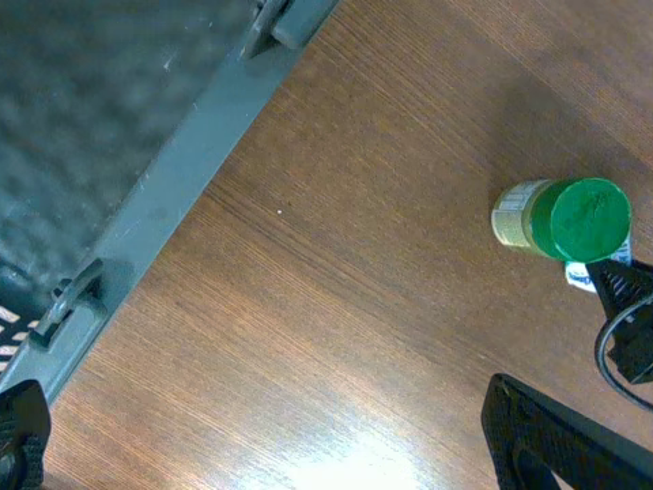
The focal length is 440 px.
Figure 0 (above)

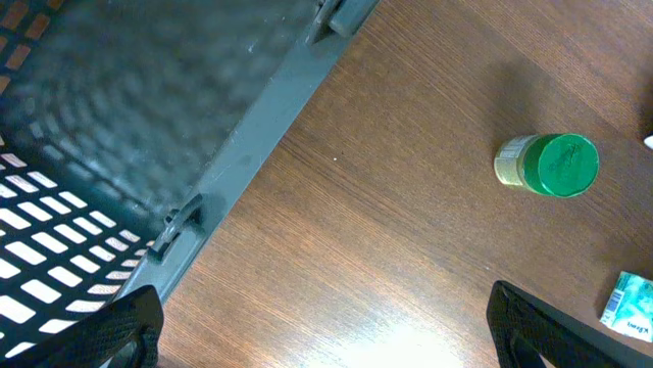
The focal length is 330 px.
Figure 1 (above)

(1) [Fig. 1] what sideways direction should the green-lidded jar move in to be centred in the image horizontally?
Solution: left
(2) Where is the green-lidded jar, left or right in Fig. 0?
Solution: right
